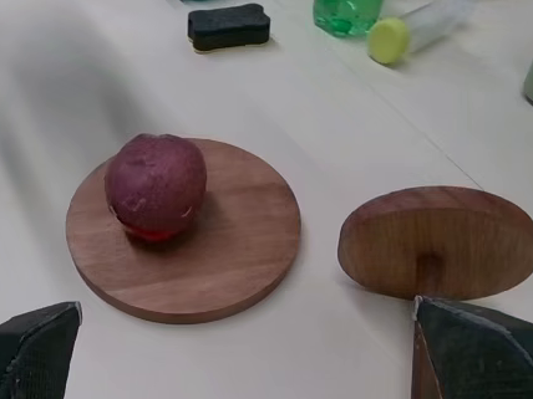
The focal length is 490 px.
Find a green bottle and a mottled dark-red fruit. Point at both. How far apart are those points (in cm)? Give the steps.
Green bottle: at (348, 3), depth ~ 43.0 cm
Mottled dark-red fruit: at (157, 172), depth ~ 25.1 cm
Offset across the image ~ 24.1 cm
Depth offset = 43.0 - 25.1 = 17.9 cm
Straight-line distance = sqrt(offset across the image**2 + depth offset**2) = sqrt(24.1**2 + 17.9**2) = 30.0 cm
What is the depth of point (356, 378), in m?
0.252
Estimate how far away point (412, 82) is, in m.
0.408
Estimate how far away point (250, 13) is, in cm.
43.4
